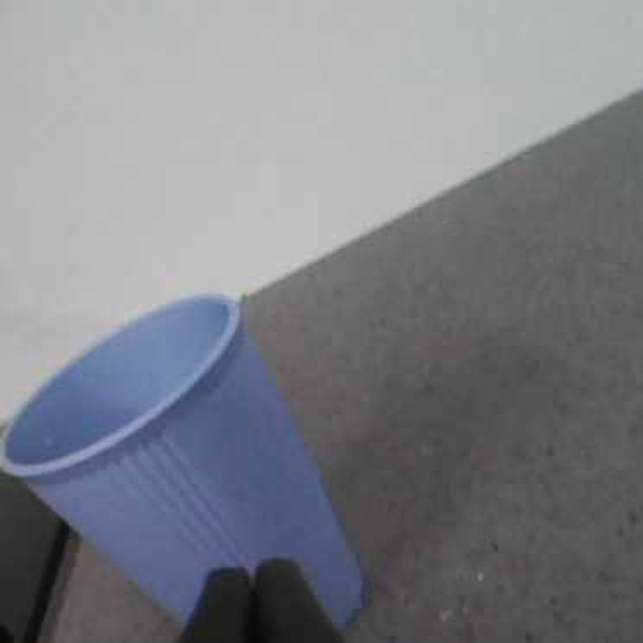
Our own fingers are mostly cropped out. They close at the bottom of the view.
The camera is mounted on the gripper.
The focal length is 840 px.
the pale blue ribbed cup @ (163,445) left or right of hand: Left.
the pale blue ribbed cup @ (163,445) forward offset from fingertips along the approach axis: 10 cm.
